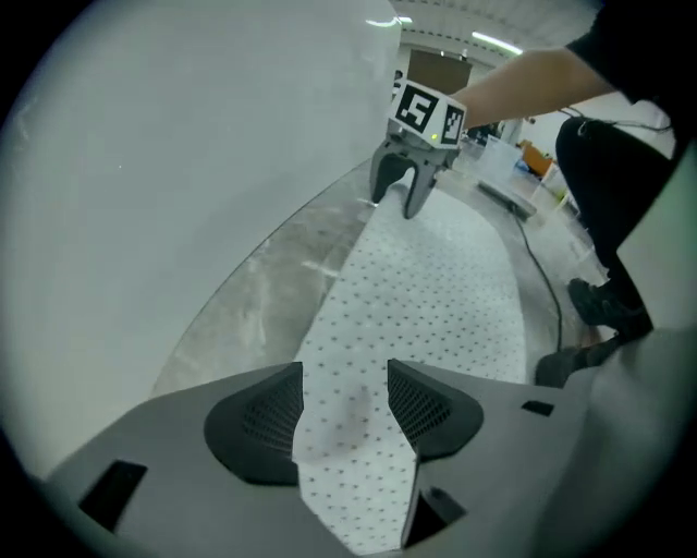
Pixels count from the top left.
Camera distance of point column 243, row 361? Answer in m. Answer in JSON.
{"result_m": 0.155}
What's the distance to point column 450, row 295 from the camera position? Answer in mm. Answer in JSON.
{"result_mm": 200}
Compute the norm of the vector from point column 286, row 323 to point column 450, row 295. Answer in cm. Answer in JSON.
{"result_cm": 21.0}
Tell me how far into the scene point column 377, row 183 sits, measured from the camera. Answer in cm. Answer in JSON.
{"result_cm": 26.6}
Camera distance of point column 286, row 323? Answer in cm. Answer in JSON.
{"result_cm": 18.3}
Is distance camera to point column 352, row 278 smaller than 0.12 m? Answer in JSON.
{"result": false}
